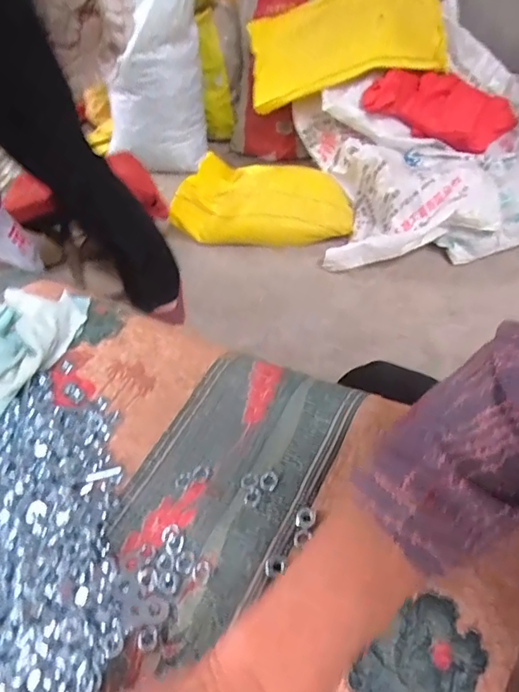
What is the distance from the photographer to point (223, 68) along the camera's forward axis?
166.8 cm

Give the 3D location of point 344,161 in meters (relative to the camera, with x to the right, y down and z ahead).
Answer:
(0.245, -0.530, 1.445)

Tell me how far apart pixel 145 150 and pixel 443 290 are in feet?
3.72

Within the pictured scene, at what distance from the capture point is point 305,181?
58.58 inches

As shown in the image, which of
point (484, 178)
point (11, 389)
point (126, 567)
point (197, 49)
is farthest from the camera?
point (197, 49)

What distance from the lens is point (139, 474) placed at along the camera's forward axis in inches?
15.78

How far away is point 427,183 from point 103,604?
4.396 feet

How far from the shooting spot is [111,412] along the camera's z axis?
0.44m

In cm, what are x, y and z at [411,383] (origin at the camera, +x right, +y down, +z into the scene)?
(17.9, 4.4, 59.1)

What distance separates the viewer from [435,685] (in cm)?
28.9

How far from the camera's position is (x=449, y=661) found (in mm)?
296

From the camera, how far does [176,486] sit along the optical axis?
15.34 inches

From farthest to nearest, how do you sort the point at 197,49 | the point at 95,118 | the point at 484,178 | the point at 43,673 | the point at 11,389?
the point at 95,118 > the point at 197,49 > the point at 484,178 > the point at 11,389 > the point at 43,673

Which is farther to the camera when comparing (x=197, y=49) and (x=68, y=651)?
(x=197, y=49)

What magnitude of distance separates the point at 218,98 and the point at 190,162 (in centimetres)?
23.7

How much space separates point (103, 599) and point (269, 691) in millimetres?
138

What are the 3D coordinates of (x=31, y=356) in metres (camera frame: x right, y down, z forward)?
(-0.204, 0.009, 0.450)

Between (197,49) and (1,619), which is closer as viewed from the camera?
(1,619)

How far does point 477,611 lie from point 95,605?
0.796ft

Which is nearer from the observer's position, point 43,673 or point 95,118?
point 43,673

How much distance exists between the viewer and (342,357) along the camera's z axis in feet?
3.76

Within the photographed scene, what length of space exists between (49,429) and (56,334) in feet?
0.33

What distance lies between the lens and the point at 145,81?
1.57 metres
